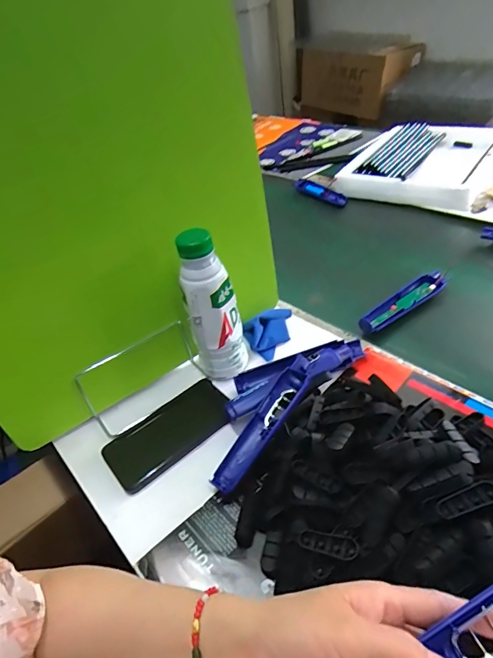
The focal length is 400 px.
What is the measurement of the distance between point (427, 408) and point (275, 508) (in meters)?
0.197

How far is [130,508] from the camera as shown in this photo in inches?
16.70

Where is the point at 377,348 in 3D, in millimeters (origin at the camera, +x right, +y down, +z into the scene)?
(174, 27, 538)

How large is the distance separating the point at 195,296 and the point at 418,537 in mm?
313

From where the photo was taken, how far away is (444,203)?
80.0 centimetres

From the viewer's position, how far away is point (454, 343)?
23.67 inches

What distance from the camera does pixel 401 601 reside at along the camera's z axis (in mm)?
246

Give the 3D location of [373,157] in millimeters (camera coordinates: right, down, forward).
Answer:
(312, -421, 991)

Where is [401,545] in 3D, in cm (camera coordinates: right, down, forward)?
(12.3, 17.2, 32.2)

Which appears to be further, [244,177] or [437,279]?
[437,279]

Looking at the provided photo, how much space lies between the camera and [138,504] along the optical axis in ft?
1.399

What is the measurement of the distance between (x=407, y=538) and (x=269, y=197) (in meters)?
0.901

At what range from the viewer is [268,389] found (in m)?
0.474

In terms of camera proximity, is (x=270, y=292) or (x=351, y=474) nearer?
(x=351, y=474)

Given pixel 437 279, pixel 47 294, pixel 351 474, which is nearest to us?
pixel 351 474

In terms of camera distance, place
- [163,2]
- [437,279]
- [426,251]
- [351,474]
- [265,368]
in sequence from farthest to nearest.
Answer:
[426,251]
[437,279]
[265,368]
[351,474]
[163,2]

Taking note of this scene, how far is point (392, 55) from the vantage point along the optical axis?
229.6 cm

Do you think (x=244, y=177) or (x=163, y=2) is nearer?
(x=163, y=2)

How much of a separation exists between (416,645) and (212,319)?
13.55 inches

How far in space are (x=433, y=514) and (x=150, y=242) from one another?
1.230 feet

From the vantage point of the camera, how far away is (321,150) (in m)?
1.219

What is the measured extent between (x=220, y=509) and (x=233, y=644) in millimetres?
166

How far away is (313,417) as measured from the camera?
1.424 feet
